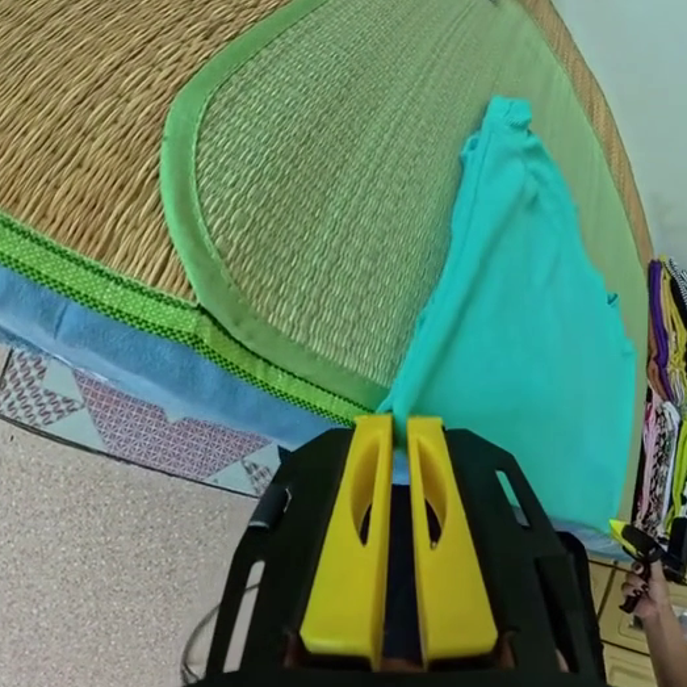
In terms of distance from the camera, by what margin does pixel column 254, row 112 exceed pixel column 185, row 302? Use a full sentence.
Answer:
In this image, pixel column 254, row 112 is behind pixel column 185, row 302 by roughly 3cm.
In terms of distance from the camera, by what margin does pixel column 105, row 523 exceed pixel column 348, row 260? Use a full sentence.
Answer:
In this image, pixel column 105, row 523 is behind pixel column 348, row 260 by roughly 38cm.
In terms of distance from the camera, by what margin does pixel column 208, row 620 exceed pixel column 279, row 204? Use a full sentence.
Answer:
In this image, pixel column 208, row 620 is behind pixel column 279, row 204 by roughly 50cm.
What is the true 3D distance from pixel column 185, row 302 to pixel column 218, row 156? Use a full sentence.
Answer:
distance from pixel column 185, row 302 to pixel column 218, row 156 is roughly 8cm
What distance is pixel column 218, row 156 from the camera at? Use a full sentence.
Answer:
The range from the camera to pixel column 218, row 156 is 17cm.
